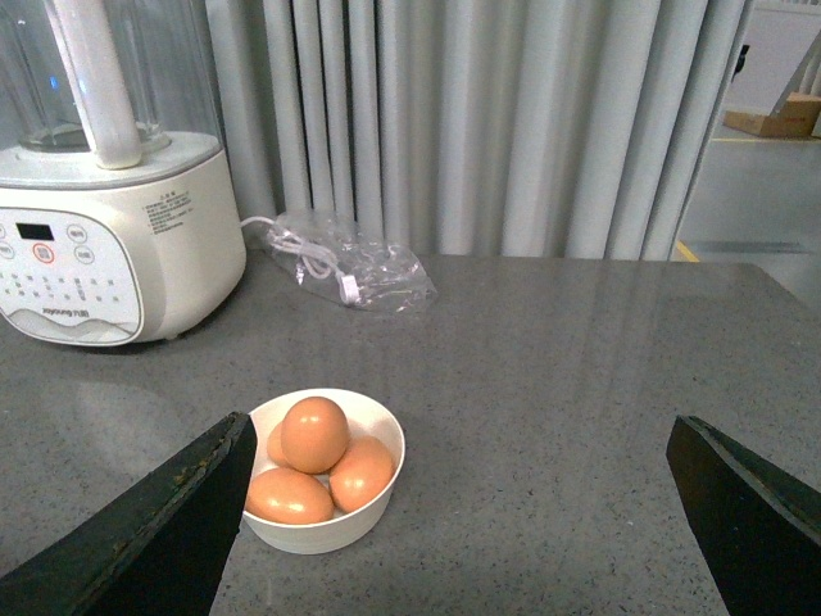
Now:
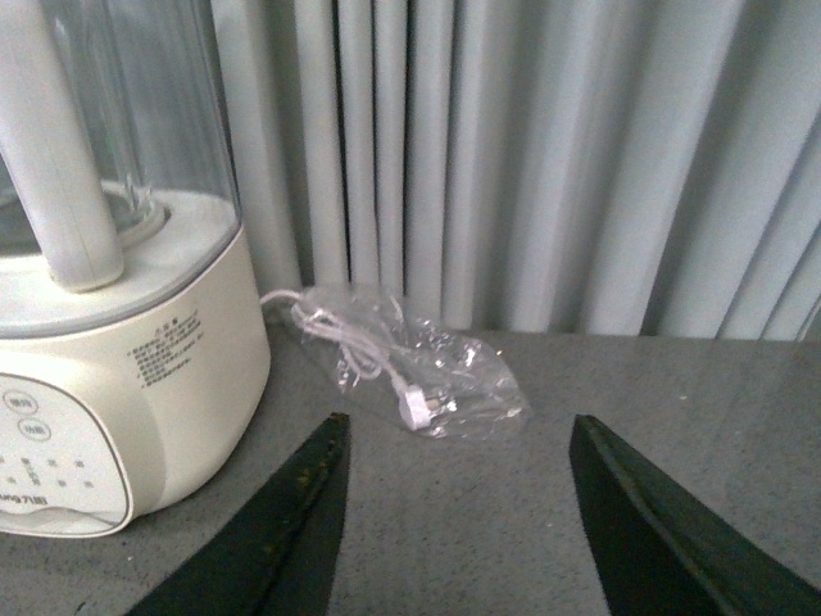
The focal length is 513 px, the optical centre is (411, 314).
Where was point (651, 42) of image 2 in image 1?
[523, 23]
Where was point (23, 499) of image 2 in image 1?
[73, 313]
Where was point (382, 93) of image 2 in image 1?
[328, 62]
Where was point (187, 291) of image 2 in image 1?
[182, 177]
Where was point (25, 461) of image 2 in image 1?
[76, 280]
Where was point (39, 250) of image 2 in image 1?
[89, 149]
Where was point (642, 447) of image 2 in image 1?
[516, 316]
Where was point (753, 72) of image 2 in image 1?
[602, 45]
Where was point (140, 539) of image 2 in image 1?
[148, 357]
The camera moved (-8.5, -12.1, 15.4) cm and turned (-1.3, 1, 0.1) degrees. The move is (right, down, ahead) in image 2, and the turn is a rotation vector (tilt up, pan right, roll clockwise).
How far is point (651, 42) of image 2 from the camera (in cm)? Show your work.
In image 1: (523, 23)
Lens distortion: small
Without the rotation = (523, 23) rotated by (1.3, -1, -0.1) degrees = (515, 8)
Disparity in x = 515 - 651 = -136 px
Pixels from centre = 515 - 411 = 104 px
Depth = (focal length * move right - pixels from centre * move ahead) / disparity = (513 * (-8.5) - 104 * 15.4) / (-136) = (-4360.5 - 1601.6) / (-136) = -5962.1 / (-136) = 43.8 cm
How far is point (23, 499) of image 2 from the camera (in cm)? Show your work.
In image 1: (73, 313)
Lens distortion: small
Without the rotation = (73, 313) rotated by (1.3, -1, -0.1) degrees = (60, 302)
Disparity in y = 302 - 499 = -197 px
Pixels from centre = 302 - 314 = -12 px
Depth = (focal length * move down - pixels from centre * move ahead) / disparity = (513 * (-12.1) - (-12) * 15.4) / (-197) = (-6207.3 - (-184.8)) / (-197) = -6022.5 / (-197) = 30.6 cm
